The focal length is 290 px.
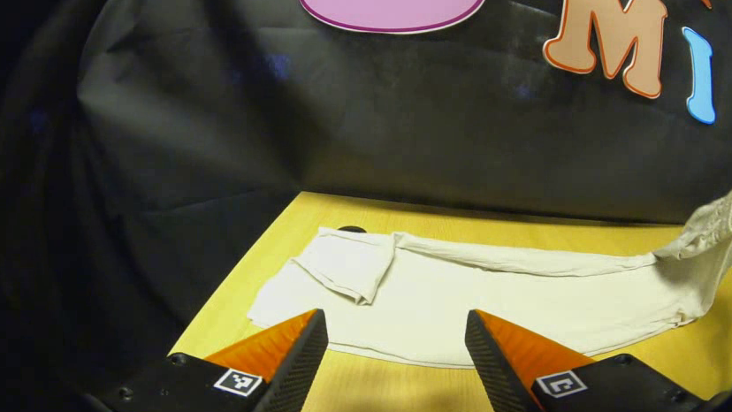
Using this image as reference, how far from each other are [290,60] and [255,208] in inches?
12.71

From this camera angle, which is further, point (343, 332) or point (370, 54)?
point (370, 54)

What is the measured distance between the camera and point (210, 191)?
482 mm

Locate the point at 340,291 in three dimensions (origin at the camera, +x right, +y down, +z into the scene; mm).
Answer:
(-32, 116, 325)

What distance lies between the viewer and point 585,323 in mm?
254

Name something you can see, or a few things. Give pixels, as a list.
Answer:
- elastic waist [712, 225]

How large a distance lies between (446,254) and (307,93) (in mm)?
349

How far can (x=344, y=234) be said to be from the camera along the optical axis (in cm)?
43.7

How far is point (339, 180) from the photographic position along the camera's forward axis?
517mm

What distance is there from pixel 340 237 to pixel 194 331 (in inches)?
10.59

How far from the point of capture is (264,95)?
41.6 centimetres

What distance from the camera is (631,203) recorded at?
418mm

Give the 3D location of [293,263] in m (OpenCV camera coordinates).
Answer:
(-0.102, 0.090, 0.379)

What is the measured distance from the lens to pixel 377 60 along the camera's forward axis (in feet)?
1.164

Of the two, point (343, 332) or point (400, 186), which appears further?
point (400, 186)

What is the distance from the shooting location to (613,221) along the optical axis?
18.49 inches

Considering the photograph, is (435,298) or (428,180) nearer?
(435,298)

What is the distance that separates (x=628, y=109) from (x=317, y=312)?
1.899ft
